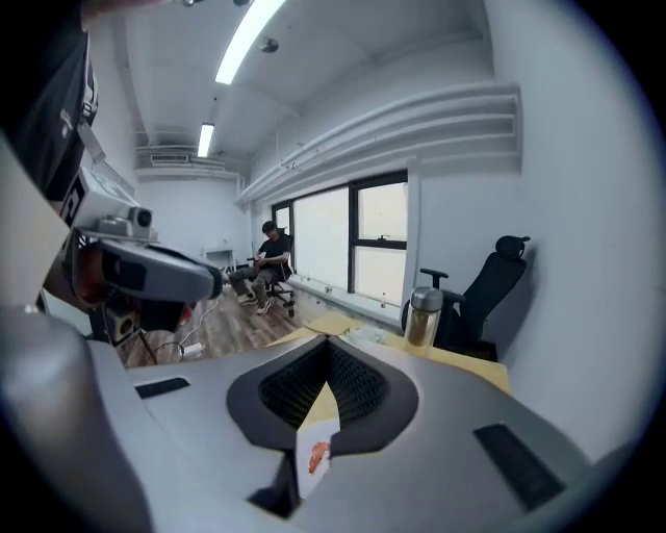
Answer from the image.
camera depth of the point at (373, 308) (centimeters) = 197.7
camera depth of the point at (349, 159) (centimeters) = 183.1
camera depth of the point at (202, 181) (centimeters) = 325.3
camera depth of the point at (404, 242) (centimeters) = 181.5
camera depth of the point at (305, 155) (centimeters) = 182.3
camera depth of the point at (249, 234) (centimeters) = 426.1
